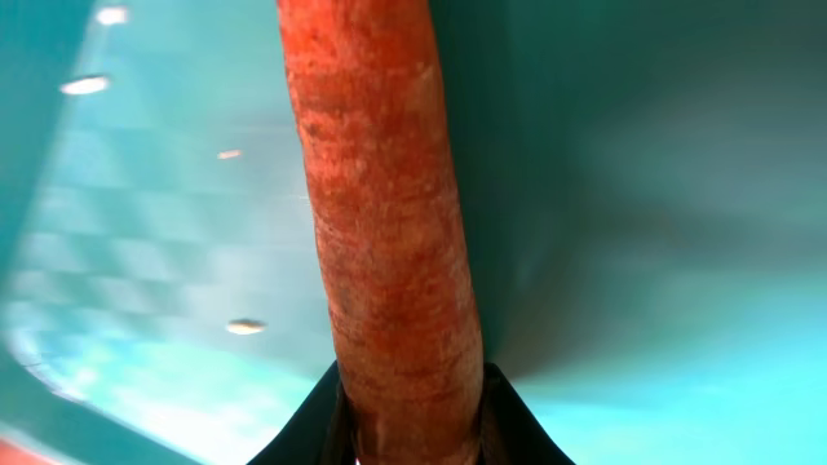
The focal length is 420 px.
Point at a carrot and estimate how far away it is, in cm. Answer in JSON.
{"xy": [359, 44], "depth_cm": 5.2}
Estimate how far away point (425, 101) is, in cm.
5.7
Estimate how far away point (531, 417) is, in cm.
6.8
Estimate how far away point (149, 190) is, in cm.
8.0
